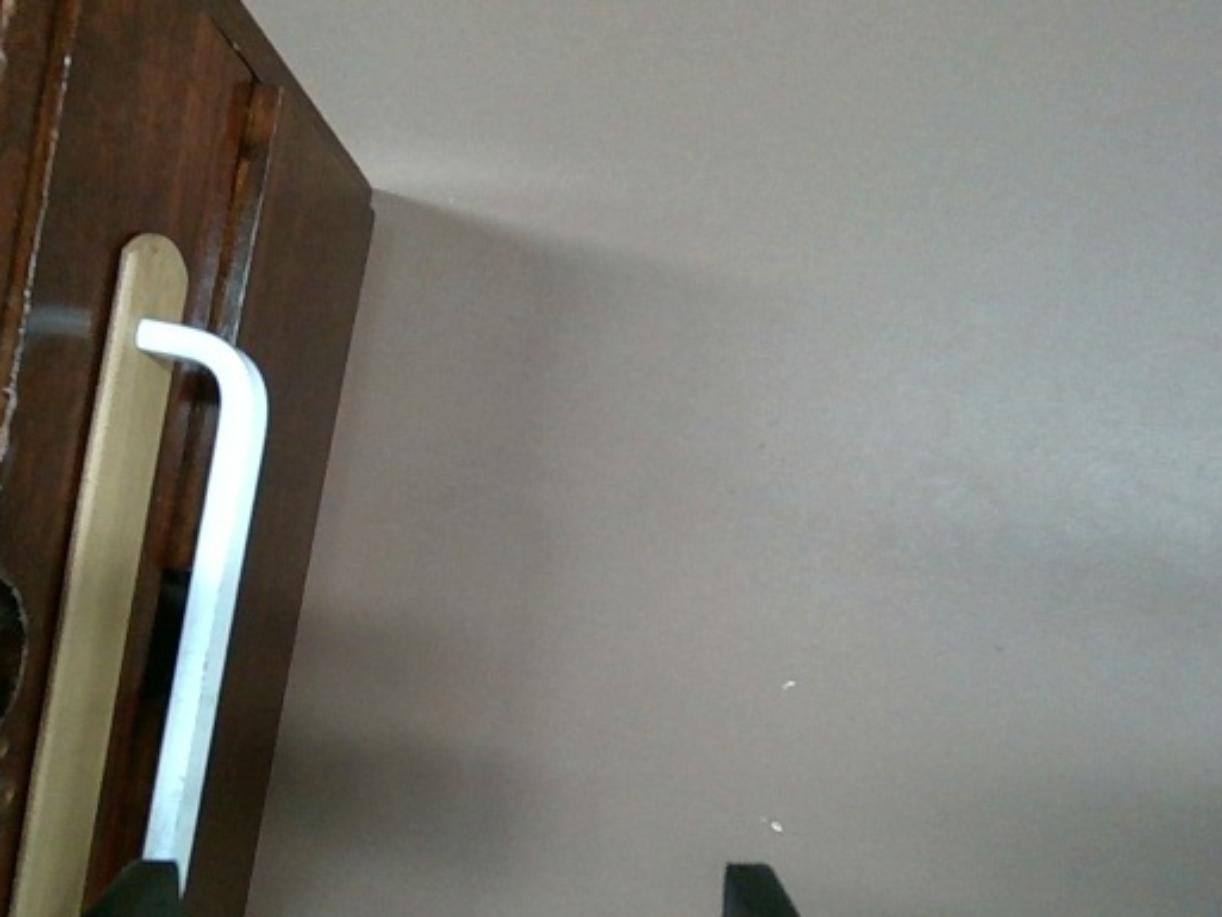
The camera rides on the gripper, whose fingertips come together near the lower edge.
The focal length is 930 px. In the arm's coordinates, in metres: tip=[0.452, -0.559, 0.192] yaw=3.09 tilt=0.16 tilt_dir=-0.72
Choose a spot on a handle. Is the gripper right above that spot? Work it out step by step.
Handle: pixel (165, 339)
Spot straight below the gripper: (547, 724)
Error right in the picture ≈ -0.074 m
Error up in the picture ≈ 0.117 m
Picture right, in the arm's axes = (cos(yaw), sin(yaw)) = (cos(3.09), sin(3.09)) = (-0.999, 0.052)
Picture up, in the arm's axes = (-sin(yaw), cos(yaw)) = (-0.052, -0.999)
Move = error right × picture right + error up × picture up = -0.074 × (-0.999, 0.052) + 0.117 × (-0.052, -0.999) = (0.068, -0.121) m
New position = tip + move = (0.452, -0.559) + (0.068, -0.121) = (0.520, -0.680) m
Distance to move = √(0.068² + (-0.121)²) = 0.139 m
Lined up (within 0.02 m)? 0.139 ≥ 0.02, so no
